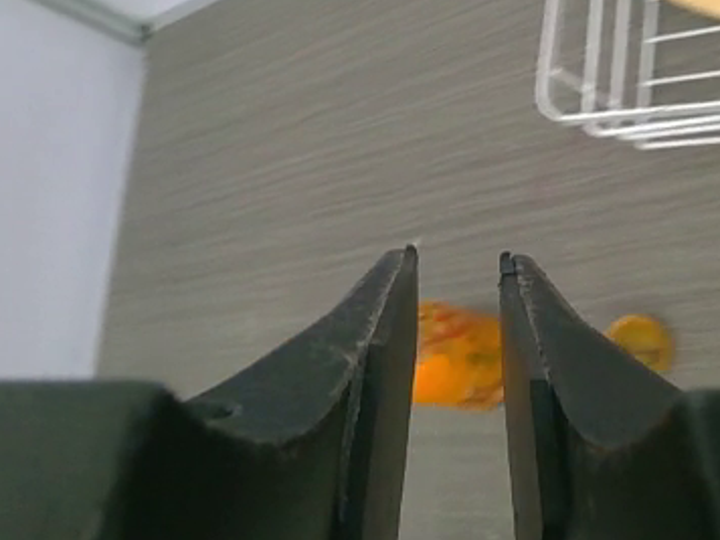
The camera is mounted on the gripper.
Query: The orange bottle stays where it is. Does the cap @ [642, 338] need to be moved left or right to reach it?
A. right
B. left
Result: B
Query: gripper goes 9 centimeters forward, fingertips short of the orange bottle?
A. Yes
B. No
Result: A
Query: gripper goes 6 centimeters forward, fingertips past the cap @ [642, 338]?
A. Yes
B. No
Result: B
